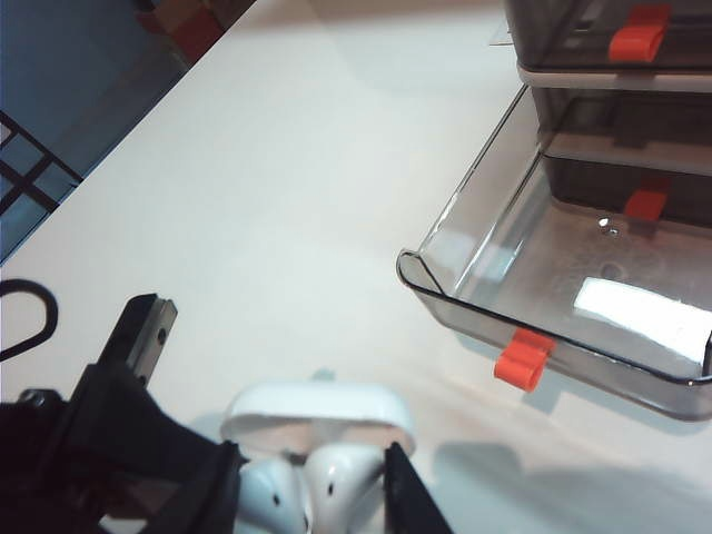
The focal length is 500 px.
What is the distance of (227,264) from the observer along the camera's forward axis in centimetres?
45.4

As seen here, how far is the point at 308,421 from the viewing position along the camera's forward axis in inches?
4.35

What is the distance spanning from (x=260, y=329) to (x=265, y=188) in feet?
0.558

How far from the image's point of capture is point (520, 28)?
23.6cm

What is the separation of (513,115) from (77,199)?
635mm

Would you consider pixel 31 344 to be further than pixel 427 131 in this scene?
Yes

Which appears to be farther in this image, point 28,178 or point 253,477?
point 28,178

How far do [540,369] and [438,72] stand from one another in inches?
14.18

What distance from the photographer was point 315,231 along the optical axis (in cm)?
42.6

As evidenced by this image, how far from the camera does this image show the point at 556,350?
192 mm

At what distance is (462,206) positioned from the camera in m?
0.247

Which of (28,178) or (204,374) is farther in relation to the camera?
(28,178)

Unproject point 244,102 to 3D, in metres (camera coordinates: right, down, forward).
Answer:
(-0.148, -0.204, 0.635)

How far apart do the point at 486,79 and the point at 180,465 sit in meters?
0.405

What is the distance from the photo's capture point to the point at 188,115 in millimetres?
693

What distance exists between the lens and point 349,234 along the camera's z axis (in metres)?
0.405

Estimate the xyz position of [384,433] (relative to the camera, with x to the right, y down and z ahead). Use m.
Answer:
(0.005, 0.036, 0.108)
